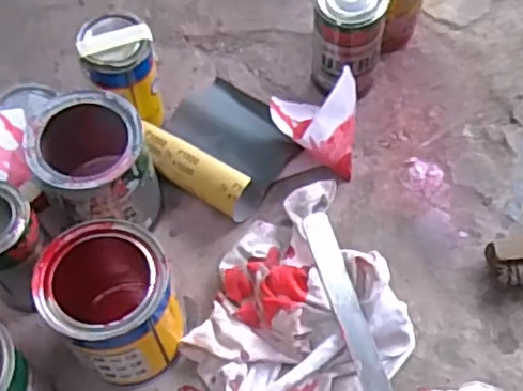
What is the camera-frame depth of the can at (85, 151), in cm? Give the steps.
Edge pixels: (89, 90), (89, 221)
True size across the view: about 12.9 cm
Size in the image = 221 - 90 = 131 px
Focal length: about 670 px
Depth = focal length * true size / size in the image = 670 * 12.9 / 131 = 66.0 cm
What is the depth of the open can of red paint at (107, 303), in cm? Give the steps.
Edge pixels: (111, 219), (111, 384)
True size across the view: about 14.7 cm
Size in the image = 384 - 219 = 165 px
Depth = focal length * true size / size in the image = 670 * 14.7 / 165 = 59.7 cm
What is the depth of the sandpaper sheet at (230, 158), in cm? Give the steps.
Edge pixels: (146, 119), (258, 204)
True size across the view: about 15.1 cm
Size in the image = sqrt((258 - 146)^2 + (204 - 119)^2) = 141 px
Depth = focal length * true size / size in the image = 670 * 15.1 / 141 = 71.8 cm
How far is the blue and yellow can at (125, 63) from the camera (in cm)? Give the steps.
Edge pixels: (129, 14), (146, 121)
True size across the view: about 11.3 cm
Size in the image = sqrt((146 - 129)^2 + (121 - 14)^2) = 108 px
Depth = focal length * true size / size in the image = 670 * 11.3 / 108 = 70.1 cm
